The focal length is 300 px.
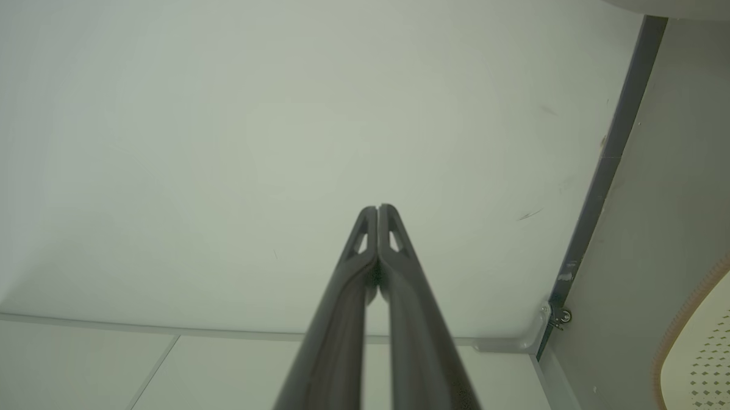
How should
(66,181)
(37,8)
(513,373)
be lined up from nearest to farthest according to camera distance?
(37,8) < (66,181) < (513,373)

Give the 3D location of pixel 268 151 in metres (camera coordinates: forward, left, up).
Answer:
(0.758, 0.239, 0.131)

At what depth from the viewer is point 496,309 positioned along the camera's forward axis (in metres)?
1.00

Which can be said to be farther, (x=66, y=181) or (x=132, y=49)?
(x=66, y=181)

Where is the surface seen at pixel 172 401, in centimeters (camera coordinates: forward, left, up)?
(84.7, 58.1, -59.4)

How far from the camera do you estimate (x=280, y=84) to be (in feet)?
2.25

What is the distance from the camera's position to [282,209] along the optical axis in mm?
834

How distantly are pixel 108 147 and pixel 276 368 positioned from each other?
0.80 meters

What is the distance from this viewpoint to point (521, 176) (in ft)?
2.52

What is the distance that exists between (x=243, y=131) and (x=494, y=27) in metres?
0.58

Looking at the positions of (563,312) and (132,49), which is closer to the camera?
(132,49)

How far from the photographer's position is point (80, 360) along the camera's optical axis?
945mm

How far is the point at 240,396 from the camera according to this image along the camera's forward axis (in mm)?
868

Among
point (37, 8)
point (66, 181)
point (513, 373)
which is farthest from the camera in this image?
point (513, 373)

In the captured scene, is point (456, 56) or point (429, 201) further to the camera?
point (429, 201)

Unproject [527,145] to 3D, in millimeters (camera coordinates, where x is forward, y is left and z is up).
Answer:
(730, -386, 140)

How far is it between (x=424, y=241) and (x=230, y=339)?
30.47 inches

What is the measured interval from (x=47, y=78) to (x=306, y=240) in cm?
71.2

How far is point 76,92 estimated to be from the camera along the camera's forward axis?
27.31 inches

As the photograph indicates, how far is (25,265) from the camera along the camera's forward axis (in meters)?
0.99

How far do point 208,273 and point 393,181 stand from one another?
2.180 feet

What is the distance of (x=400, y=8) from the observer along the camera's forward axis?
2.008ft

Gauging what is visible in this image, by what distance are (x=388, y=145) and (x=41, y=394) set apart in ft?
4.24
